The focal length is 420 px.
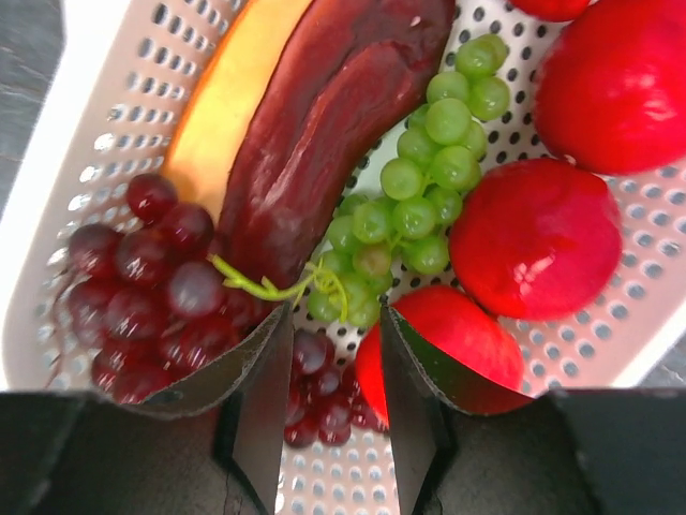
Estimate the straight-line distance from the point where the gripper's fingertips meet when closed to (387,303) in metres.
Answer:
0.09

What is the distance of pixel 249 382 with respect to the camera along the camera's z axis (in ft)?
0.27

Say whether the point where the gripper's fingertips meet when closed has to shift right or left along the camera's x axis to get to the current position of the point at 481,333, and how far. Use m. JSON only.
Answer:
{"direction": "right", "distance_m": 0.065}

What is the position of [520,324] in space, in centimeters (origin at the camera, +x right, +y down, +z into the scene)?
(10.1, 3.7, 23.5)

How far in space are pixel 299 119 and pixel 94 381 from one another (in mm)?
137

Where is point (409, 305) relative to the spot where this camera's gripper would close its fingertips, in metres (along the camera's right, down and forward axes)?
(0.035, 0.002, 0.055)

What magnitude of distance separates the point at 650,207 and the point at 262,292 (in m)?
0.19

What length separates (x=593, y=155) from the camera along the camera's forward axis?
0.18 metres

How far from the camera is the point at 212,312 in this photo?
15.1 centimetres

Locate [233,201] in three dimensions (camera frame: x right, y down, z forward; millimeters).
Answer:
(-48, -25, 185)

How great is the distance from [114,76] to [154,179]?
0.04 metres

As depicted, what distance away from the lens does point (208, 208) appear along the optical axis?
183mm

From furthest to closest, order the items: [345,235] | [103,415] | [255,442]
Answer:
1. [345,235]
2. [255,442]
3. [103,415]

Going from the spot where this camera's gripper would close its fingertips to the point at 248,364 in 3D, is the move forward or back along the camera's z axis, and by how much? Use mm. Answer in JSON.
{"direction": "back", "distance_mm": 55}

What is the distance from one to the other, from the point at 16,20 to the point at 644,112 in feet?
0.88

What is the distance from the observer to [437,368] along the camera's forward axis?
0.296 feet

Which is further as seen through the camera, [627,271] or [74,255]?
[627,271]

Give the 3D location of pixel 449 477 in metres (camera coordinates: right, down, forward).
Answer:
(0.016, 0.032, 0.060)

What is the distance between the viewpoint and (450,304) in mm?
197

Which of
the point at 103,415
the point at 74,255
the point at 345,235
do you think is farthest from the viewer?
the point at 345,235

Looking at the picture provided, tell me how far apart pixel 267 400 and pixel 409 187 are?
11.3 cm

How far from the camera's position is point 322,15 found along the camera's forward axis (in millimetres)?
167

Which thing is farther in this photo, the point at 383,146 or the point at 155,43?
the point at 383,146

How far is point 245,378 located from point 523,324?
19.2 cm

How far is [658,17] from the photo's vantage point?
0.16 meters

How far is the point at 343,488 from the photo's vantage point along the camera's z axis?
0.22 m
